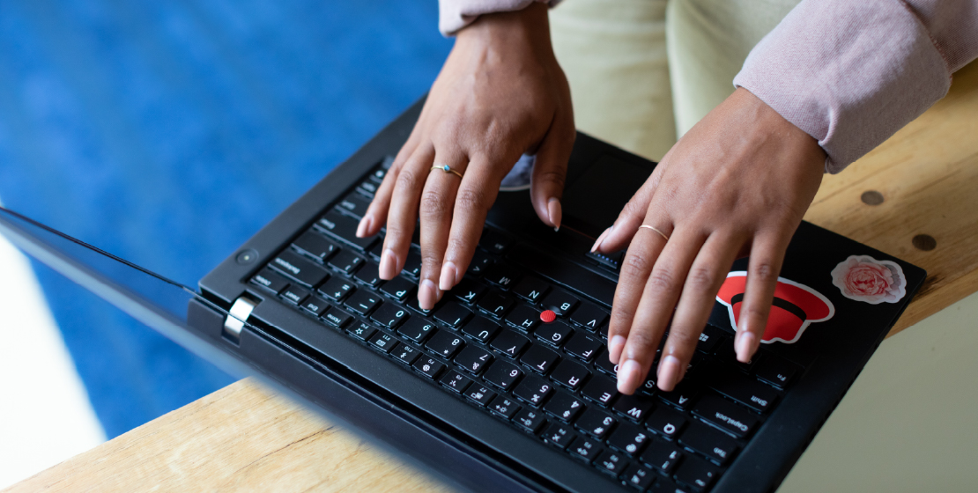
need distance the red hat sticker at 782,307 to the keyboard key at 726,415
[A] 0.010 m
[B] 0.019 m
[C] 0.036 m
[D] 0.067 m
D
Give the depth of the red hat sticker at 782,307 relative to the camera.
[A] 0.391 m
[B] 0.215 m
A
How much distance separates the camera from the keyboard key at 726,415?
[A] 0.610 m
[B] 0.349 m
B
does the camera sit more than 0.71 m from point 831,2
[A] No
[B] Yes
A
How far is point 835,295 from where the picture was taken?
[A] 0.827 m
[B] 0.393 m
B
Using depth, how far is point 788,173 from point 835,295?
[A] 0.022 m
[B] 0.036 m
[C] 0.059 m
[D] 0.013 m
C
Depth estimate for point 788,173, please.
[A] 0.178 m
[B] 1.737 m
[C] 0.381 m
[D] 0.813 m
C
